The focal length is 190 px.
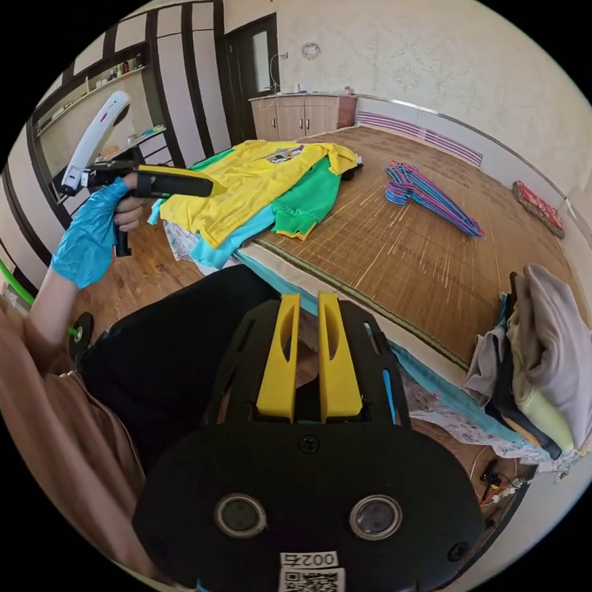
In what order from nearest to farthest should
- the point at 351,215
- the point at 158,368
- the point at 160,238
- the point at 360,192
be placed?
the point at 158,368 → the point at 351,215 → the point at 360,192 → the point at 160,238

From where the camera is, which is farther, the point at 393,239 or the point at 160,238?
the point at 160,238

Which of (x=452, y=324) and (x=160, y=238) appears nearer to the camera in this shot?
(x=452, y=324)

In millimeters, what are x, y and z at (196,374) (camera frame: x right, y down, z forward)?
(-178, 137, 295)

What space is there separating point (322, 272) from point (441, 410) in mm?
528

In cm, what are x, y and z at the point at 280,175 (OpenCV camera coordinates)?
(-6.3, -44.7, 62.6)

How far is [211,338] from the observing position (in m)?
0.343

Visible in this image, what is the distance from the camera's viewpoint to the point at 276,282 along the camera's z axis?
0.467 metres

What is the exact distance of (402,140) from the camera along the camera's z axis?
1.468m

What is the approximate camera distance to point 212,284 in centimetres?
41.6

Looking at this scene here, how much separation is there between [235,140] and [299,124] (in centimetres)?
220.2

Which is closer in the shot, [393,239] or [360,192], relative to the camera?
[393,239]

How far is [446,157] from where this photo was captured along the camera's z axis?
128.3 cm

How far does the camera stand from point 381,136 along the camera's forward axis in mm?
1505

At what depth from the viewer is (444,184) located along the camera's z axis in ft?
2.683

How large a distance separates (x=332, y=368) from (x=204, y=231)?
550mm

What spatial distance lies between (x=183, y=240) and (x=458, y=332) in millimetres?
1131

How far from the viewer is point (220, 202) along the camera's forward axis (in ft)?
1.792

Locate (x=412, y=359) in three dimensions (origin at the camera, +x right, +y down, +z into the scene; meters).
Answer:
(0.241, 0.132, 0.334)

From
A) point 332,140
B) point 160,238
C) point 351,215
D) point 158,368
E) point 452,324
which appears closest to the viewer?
point 158,368

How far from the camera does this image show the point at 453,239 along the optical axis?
0.530 m

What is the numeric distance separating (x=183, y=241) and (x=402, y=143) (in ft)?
7.207

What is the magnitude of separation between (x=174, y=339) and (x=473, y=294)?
0.751 m
